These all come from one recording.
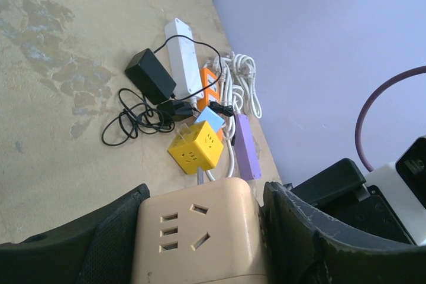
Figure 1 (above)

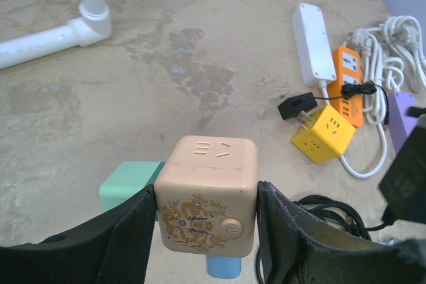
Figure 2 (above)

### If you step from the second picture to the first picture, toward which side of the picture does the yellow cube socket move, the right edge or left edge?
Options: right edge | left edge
left edge

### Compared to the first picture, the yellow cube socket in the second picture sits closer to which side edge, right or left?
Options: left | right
right

